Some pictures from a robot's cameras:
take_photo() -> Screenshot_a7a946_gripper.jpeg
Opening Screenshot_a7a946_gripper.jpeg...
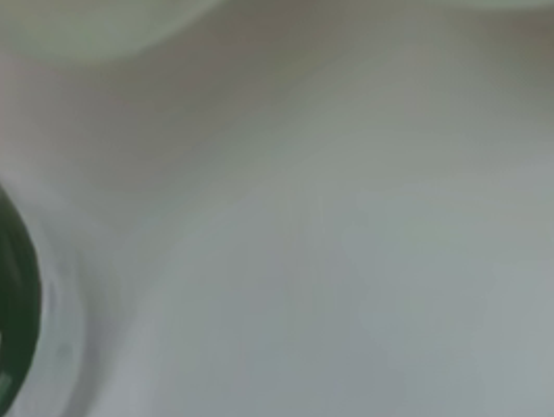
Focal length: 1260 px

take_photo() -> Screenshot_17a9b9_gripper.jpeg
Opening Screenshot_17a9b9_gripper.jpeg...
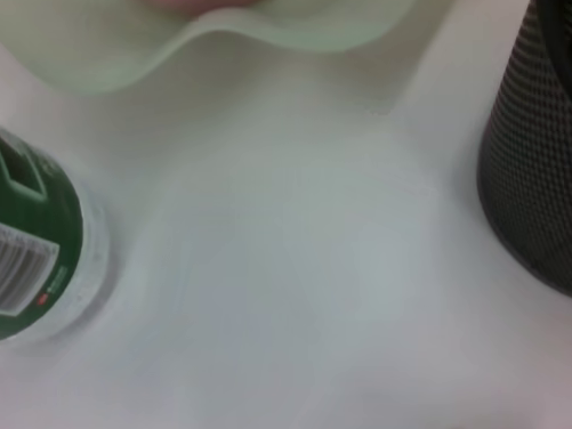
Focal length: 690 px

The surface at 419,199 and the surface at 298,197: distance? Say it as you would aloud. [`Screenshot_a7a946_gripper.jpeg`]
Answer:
Two centimetres
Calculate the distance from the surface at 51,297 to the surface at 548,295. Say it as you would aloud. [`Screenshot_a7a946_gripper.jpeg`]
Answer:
Eight centimetres
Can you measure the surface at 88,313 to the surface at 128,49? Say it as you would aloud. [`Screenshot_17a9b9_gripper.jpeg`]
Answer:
Eight centimetres
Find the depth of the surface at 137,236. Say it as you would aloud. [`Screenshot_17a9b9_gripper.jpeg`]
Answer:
Twenty-two centimetres
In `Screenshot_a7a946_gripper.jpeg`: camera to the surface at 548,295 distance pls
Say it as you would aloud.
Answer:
Twenty-one centimetres
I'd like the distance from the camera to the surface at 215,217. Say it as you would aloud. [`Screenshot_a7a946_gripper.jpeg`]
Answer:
Twenty-three centimetres
